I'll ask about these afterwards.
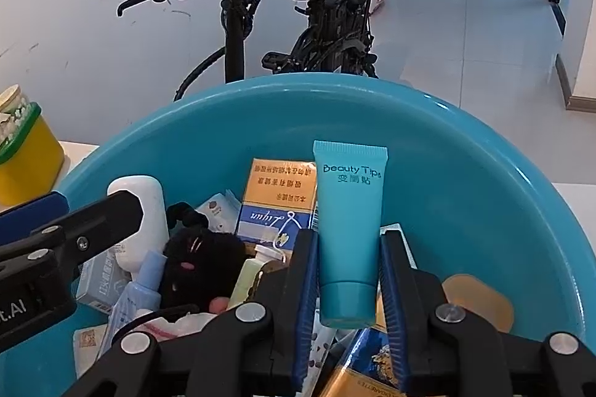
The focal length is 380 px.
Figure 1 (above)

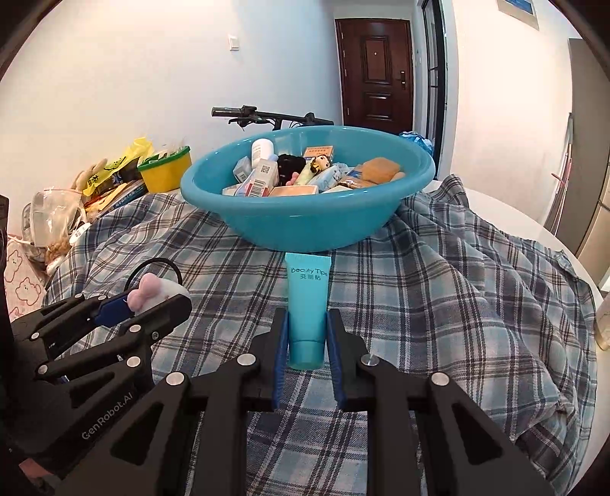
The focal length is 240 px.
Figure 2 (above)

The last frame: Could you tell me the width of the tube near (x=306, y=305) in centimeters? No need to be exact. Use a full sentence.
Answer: The tube near (x=306, y=305) measures 2 cm across.
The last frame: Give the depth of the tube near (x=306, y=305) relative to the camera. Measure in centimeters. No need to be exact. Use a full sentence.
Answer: Relative to the camera, the tube near (x=306, y=305) sits at a depth of 12 cm.
